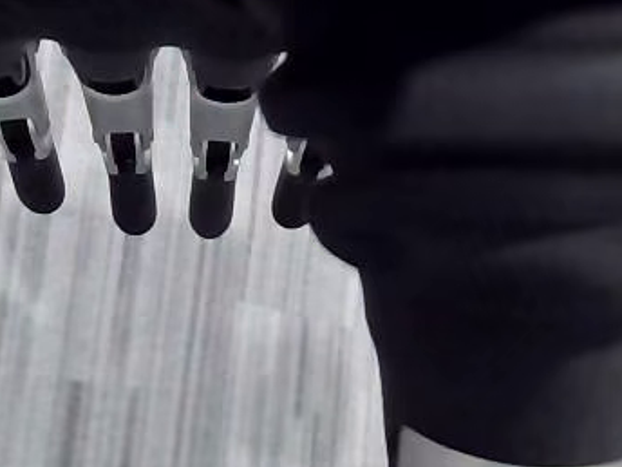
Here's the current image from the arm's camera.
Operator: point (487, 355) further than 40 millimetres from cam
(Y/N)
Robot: Y
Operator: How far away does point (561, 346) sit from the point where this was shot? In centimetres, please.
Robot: 7.9 centimetres
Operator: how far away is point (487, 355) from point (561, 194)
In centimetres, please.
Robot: 2.4 centimetres
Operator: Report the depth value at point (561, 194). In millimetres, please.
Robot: 69 millimetres
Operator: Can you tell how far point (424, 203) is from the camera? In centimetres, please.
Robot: 6.9 centimetres
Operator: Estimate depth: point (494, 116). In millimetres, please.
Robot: 62 millimetres
